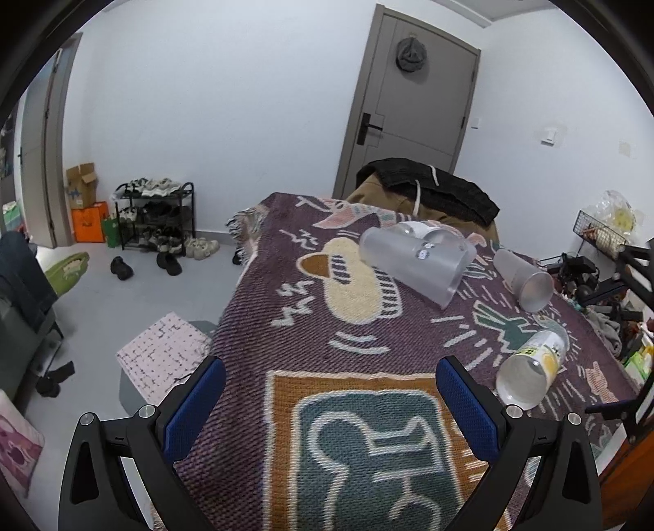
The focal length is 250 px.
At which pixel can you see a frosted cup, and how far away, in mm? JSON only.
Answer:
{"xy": [523, 280], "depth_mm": 364}

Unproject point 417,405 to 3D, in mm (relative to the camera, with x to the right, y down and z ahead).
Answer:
(77, 106, 190)

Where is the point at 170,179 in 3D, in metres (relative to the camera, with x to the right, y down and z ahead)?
(-1.190, -0.779, 1.497)

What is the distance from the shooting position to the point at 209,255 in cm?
166.8

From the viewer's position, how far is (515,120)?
3.163 ft

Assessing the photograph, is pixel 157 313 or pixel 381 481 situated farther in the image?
pixel 157 313

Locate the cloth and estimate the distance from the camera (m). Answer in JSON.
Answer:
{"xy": [286, 327], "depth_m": 0.240}

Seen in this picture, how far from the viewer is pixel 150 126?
47.99 inches

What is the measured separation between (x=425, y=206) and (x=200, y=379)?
82.7 cm

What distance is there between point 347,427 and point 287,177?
5.688 feet

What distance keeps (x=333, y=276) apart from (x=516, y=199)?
4.495 feet

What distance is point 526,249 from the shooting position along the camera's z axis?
1013mm

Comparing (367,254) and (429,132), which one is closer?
(367,254)

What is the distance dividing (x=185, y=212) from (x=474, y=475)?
1958 mm

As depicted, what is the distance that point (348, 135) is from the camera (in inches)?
58.99

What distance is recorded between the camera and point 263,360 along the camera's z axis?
199mm

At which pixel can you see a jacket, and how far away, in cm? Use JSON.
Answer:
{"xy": [429, 188], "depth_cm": 74.4}

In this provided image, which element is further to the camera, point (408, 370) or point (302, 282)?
point (302, 282)

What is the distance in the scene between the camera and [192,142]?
137.7 centimetres

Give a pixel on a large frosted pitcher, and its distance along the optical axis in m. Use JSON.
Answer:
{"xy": [417, 262], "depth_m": 0.314}

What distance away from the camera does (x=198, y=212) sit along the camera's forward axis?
66.42 inches
